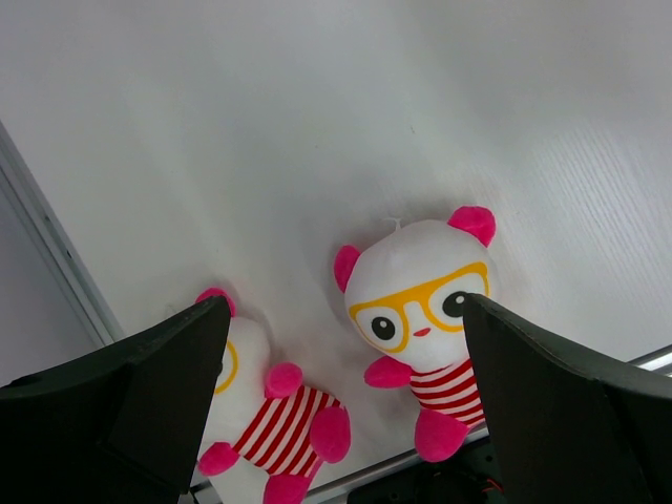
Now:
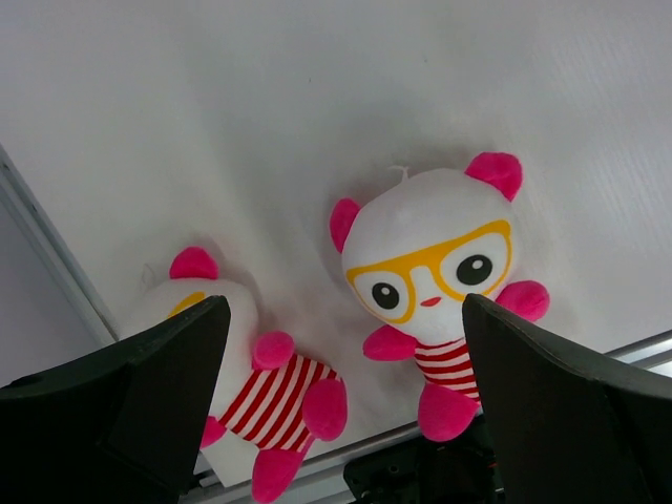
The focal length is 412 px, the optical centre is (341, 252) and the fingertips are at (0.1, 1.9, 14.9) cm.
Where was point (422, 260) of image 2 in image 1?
[413, 296]
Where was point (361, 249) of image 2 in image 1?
[362, 287]
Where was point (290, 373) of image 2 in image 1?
[298, 401]
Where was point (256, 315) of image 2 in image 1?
[268, 349]
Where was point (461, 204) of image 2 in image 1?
[445, 249]
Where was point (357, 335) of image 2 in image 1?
[358, 367]
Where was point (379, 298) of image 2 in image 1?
[378, 331]
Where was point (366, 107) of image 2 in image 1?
[364, 169]
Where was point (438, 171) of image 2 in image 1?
[425, 222]
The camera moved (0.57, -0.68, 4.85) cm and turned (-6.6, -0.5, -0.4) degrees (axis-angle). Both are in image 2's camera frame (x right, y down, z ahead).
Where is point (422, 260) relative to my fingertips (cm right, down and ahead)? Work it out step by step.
In image 1: (413, 296)
Lens distortion: small
With the camera's turn undone = (413, 296) rotated by (6.6, 0.5, 0.4) degrees = (416, 249)
Parallax in y = 249 - 260 = -11 px
Pixels from centre = 249 - 252 = -3 px
Depth = (focal length * move down - pixels from centre * move ahead) / parallax = (412 * (-0.68) - (-3) * 4.85) / (-11) = (-280.16 - (-14.55)) / (-11) = -265.61 / (-11) = 24.1 cm
Right of the camera = (x - centre x) * depth / focal length = (422 - 341) * 24.1 / 412 = 4.7 cm
Down from the camera = (y - centre y) * depth / focal length = (260 - 252) * 24.1 / 412 = 0.5 cm
Offset = (right, down, depth) - fingertips = (4.7, 0.5, 24.1) - (0.1, 1.9, 14.9) = (4.6, -1.4, 9.2) cm
If I closed now, would that point be between the fingertips? no
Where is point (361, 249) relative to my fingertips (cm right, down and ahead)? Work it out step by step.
In image 1: (362, 287)
Lens distortion: small
With the camera's turn undone = (362, 287) rotated by (6.6, 0.5, 0.4) degrees = (365, 240)
Parallax in y = 240 - 249 = -9 px, too small to triangulate
Depth by eye ≈ 27.4 cm
Right of the camera = (x - centre x) * depth / focal length = (361 - 341) * 27.4 / 412 = 1.3 cm
Down from the camera = (y - centre y) * depth / focal length = (249 - 252) * 27.4 / 412 = -0.2 cm
Offset = (right, down, depth) - fingertips = (1.3, -0.2, 27.4) - (0.1, 1.9, 14.9) = (1.2, -2.1, 12.5) cm
If I closed now, would that point be between the fingertips? no
